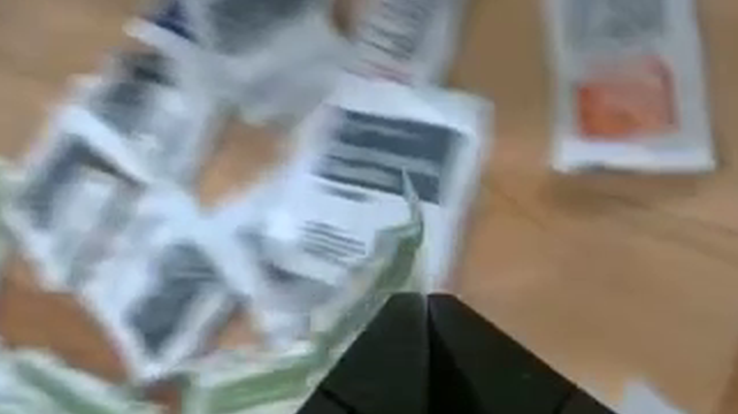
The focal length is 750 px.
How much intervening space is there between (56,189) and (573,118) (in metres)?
0.194

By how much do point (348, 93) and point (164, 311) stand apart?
9.1 cm

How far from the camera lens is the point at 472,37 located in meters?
0.192

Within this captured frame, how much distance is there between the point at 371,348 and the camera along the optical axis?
0.085m

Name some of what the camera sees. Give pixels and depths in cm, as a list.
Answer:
- green-striped strip sachet [297,350]: 20.1 cm

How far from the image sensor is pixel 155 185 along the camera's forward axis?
0.805ft

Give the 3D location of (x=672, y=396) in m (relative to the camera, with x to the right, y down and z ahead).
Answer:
(0.062, 0.038, 0.152)

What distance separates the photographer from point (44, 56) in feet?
0.983

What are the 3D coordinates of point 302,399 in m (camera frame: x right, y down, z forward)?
(-0.018, 0.052, 0.201)

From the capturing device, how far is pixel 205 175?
0.236m

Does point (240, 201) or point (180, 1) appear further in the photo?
point (180, 1)

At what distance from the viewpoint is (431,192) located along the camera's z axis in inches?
7.36

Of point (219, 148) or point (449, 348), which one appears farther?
point (219, 148)

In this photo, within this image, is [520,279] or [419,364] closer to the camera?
[419,364]

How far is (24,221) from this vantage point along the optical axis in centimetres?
28.3

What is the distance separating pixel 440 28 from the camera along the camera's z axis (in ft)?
0.643

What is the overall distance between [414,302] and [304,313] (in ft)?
0.337

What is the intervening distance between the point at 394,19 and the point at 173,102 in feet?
0.276
